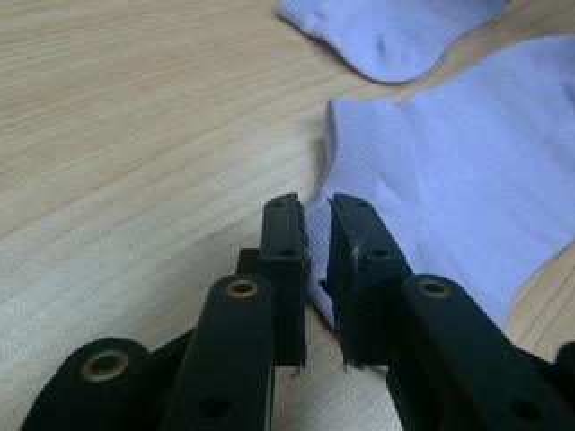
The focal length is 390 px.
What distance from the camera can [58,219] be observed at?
113 millimetres

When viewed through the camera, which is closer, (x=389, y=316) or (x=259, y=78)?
(x=389, y=316)

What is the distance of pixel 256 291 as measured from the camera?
0.222 ft

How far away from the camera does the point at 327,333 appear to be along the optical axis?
108 mm

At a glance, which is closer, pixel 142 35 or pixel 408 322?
pixel 408 322

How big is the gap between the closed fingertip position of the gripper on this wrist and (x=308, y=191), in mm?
28

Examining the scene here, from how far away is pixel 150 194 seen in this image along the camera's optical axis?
4.84 inches

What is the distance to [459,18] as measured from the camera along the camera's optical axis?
190 millimetres

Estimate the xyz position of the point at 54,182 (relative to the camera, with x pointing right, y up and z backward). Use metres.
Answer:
(-0.072, 0.010, -0.118)

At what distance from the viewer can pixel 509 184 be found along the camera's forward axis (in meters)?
0.15

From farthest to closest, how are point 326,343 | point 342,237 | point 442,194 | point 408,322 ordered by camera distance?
point 442,194, point 326,343, point 342,237, point 408,322

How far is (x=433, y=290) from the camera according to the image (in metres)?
0.07

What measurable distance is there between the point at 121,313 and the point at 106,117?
6.9cm

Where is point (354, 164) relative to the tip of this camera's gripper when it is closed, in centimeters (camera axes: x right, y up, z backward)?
(1.4, 2.4, -1.0)

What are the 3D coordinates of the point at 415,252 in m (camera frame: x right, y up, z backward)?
(0.042, -0.012, -0.128)

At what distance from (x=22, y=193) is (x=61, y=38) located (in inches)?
2.65

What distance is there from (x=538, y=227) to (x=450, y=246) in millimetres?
41

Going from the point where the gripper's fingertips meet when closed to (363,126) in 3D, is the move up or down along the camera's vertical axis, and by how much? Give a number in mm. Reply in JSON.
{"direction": "up", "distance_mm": 39}

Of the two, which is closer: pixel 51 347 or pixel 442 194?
pixel 51 347

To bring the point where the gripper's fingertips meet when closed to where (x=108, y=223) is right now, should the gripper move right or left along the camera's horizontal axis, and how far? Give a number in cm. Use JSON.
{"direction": "left", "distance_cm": 6.1}

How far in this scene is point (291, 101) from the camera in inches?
6.07

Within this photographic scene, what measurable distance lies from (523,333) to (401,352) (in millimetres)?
84

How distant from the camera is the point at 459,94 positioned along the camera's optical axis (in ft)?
0.57

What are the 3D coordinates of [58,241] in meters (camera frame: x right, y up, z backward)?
(-0.066, -0.008, -0.110)

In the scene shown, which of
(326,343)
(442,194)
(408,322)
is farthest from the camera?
(442,194)

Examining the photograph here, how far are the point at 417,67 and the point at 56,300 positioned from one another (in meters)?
0.16

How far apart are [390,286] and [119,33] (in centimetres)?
14.4
